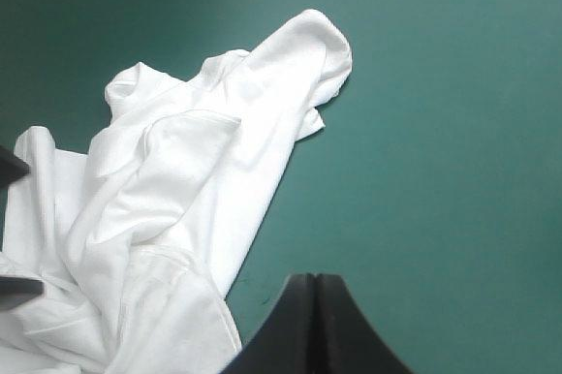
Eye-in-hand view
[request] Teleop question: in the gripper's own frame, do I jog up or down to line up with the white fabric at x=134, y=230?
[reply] down
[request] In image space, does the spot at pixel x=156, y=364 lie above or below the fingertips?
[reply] below
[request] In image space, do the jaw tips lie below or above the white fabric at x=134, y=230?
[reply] below
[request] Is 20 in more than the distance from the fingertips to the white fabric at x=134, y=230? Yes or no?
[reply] yes
